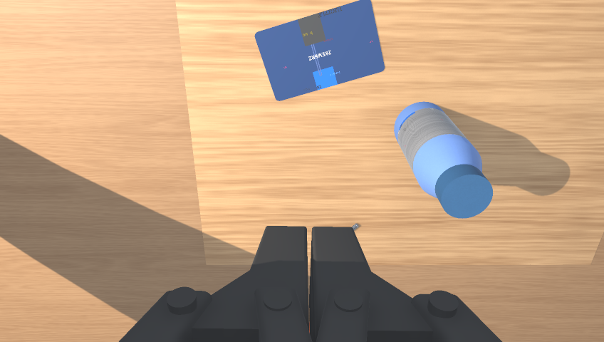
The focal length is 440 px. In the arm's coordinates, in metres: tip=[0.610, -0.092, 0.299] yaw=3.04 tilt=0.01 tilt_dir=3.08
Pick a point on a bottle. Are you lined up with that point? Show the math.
Bottle: at (443, 159)
Spot straight below the gripper: (299, 39)
Gap right in the image: about 0.089 m
Gap up in the image: about -0.054 m
Image right, in the arm's axes = (cos(yaw), sin(yaw)) = (cos(3.04), sin(3.04)) = (-0.995, 0.101)
Image up, in the arm's axes = (-sin(yaw), cos(yaw)) = (-0.101, -0.995)
Move = gap right * image right + gap up * image up = 0.089 * (-0.995, 0.101) + (-0.054) * (-0.101, -0.995) = (-0.083, 0.063) m
Target = tip + move = (0.610, -0.092) + (-0.083, 0.063) = (0.527, -0.029) m
Length of the move = sqrt((-0.083)^2 + 0.063^2) = 0.104 m
Lined up (within 0.02 m)? 0.104 >= 0.02, so no
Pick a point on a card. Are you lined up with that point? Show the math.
Card: at (321, 50)
Spot straight below the gripper: (299, 39)
Gap right in the image: about 0.017 m
Gap up in the image: about -0.008 m
Image right, in the arm's axes = (cos(yaw), sin(yaw)) = (cos(3.04), sin(3.04)) = (-0.995, 0.101)
Image up, in the arm's axes = (-sin(yaw), cos(yaw)) = (-0.101, -0.995)
Move = gap right * image right + gap up * image up = 0.017 * (-0.995, 0.101) + (-0.008) * (-0.101, -0.995) = (-0.016, 0.010) m
Target = tip + move = (0.610, -0.092) + (-0.016, 0.010) = (0.594, -0.082) m
Length of the move = sqrt((-0.016)^2 + 0.010^2) = 0.019 m
Lined up (within 0.02 m)? 0.019 < 0.02, so yes
